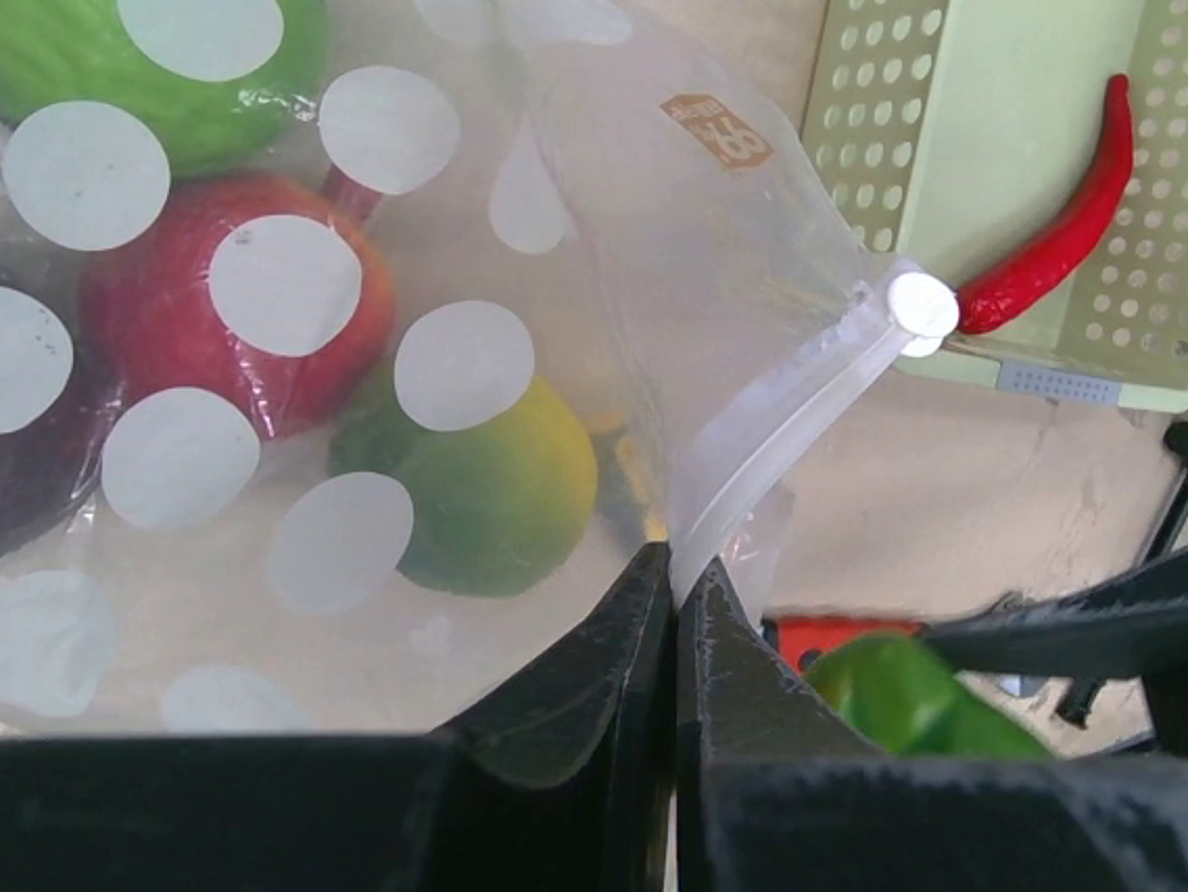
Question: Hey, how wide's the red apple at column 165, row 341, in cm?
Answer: 6.8 centimetres.

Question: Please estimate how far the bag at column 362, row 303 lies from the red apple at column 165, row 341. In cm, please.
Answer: 4.6 centimetres.

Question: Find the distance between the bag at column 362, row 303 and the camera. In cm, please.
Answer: 23.6 centimetres.

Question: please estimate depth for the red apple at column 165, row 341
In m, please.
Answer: 0.218 metres.

